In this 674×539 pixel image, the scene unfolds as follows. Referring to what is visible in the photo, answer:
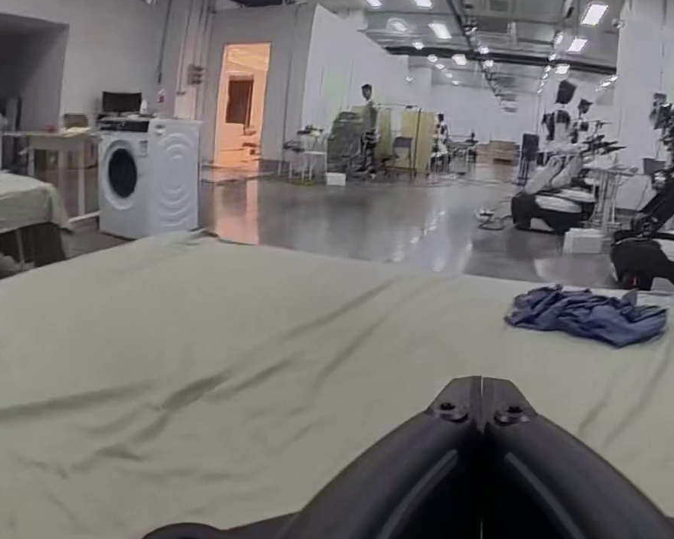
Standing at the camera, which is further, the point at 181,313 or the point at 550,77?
the point at 550,77

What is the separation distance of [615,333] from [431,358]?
390mm

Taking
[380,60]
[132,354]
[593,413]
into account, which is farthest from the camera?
[380,60]

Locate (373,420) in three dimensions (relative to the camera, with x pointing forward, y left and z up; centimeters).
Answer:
(57.7, -4.0, -20.7)

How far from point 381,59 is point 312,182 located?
304.6 cm

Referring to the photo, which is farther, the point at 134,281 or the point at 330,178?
the point at 330,178

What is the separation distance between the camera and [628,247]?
2210 mm

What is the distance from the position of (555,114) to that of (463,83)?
4276 millimetres

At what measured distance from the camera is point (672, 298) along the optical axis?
94.9cm

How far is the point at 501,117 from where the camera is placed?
7.211m

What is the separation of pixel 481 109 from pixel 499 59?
105.0cm

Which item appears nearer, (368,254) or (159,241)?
(159,241)

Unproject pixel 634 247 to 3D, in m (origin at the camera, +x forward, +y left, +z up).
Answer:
(2.177, -1.775, 0.094)

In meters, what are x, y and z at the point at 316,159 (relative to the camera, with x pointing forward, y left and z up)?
(7.054, 0.383, 1.788)

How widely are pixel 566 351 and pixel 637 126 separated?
589.7cm

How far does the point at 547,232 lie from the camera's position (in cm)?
393.3

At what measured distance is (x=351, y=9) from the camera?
773.7 centimetres

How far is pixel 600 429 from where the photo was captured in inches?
19.74

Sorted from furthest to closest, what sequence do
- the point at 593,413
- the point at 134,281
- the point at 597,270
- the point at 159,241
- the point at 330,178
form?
the point at 330,178 > the point at 597,270 > the point at 159,241 > the point at 134,281 > the point at 593,413

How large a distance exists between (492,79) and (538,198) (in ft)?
14.452

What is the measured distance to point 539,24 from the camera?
274.12 inches

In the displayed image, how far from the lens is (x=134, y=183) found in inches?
115.50

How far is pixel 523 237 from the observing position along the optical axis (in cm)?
374.1
